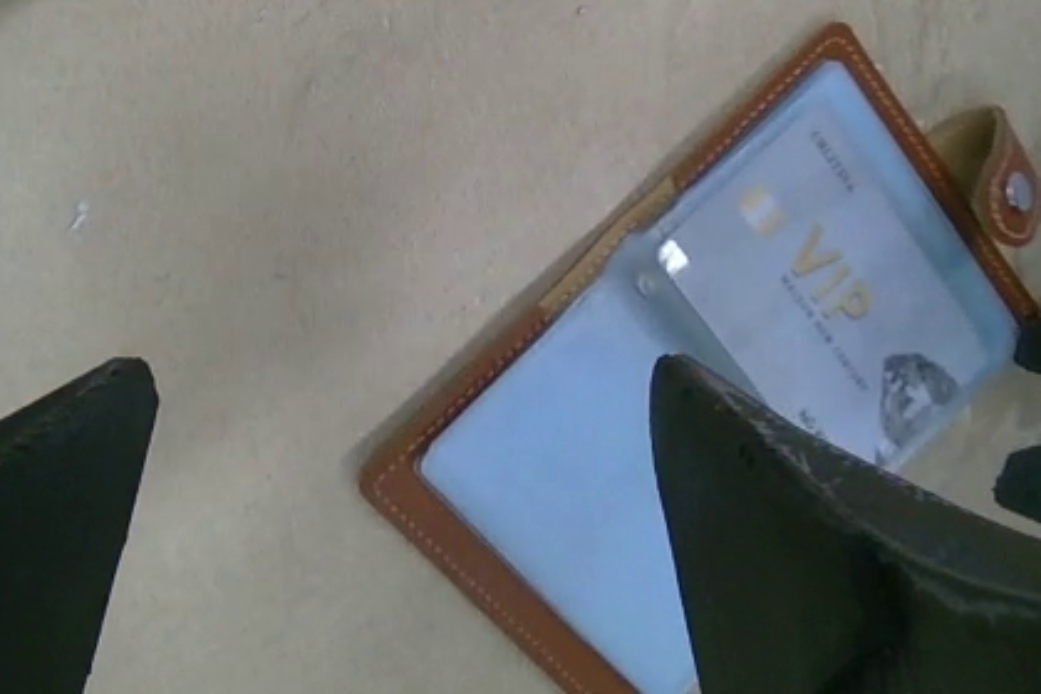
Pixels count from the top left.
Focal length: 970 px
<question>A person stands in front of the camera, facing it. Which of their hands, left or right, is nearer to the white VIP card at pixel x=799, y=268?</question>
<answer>Left.</answer>
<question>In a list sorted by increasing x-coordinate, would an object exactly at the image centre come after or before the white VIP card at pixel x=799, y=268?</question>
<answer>Before.</answer>
